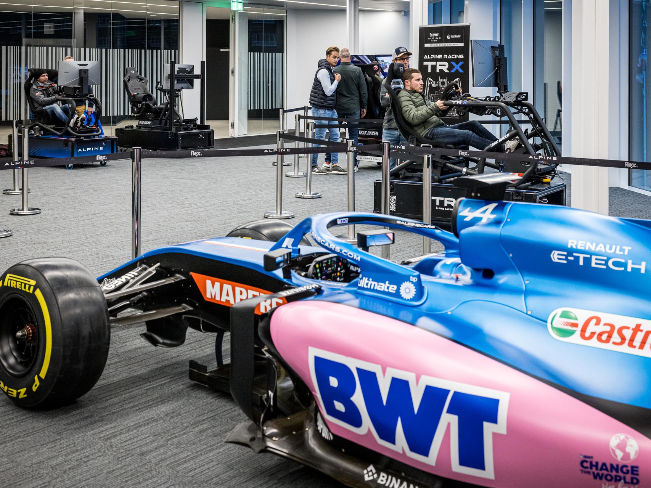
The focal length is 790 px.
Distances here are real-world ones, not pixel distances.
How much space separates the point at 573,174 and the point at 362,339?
573 cm

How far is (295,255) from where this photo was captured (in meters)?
2.93

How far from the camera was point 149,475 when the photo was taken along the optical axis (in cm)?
257

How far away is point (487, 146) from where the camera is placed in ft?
24.1

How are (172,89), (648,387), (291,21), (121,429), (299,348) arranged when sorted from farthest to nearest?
(291,21), (172,89), (121,429), (299,348), (648,387)

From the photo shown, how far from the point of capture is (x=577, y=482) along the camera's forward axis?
6.37ft

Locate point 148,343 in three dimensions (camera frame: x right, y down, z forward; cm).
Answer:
(-88, 50, 392)

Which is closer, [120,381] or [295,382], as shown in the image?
[295,382]

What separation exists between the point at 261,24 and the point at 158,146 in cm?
627

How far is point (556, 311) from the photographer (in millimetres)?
2189

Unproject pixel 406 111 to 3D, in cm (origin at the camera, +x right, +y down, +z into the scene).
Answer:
(78, -127, 762)

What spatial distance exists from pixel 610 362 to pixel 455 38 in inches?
330

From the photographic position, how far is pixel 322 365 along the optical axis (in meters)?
2.36

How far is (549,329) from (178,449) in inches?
54.3

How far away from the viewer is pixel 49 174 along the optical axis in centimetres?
1117

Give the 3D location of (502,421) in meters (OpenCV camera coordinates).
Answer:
(0.45, 0.45, 2.01)

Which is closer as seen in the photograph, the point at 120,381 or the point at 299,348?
the point at 299,348

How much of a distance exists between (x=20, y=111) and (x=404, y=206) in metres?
9.61

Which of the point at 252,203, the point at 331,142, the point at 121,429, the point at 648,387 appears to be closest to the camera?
the point at 648,387

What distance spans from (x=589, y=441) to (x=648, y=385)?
21 cm

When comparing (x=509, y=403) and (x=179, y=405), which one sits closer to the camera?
(x=509, y=403)

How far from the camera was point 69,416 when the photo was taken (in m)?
3.03

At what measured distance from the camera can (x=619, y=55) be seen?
10146 millimetres
